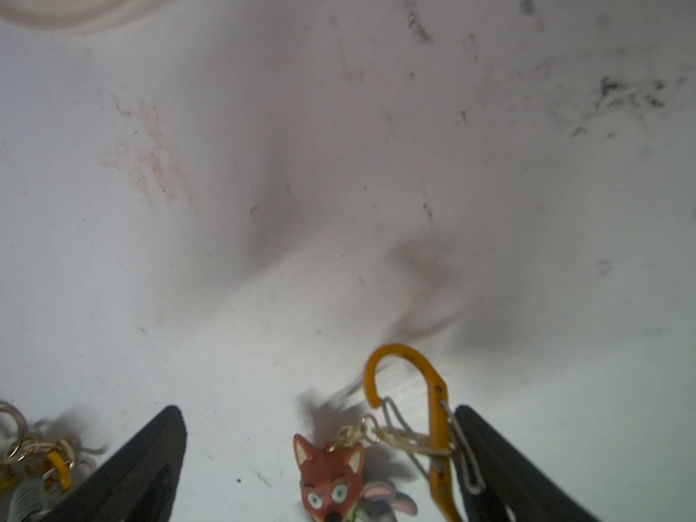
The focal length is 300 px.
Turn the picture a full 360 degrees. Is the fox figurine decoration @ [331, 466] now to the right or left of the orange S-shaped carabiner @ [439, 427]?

Left.

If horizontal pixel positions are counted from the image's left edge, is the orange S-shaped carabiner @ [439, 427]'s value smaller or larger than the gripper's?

Larger.

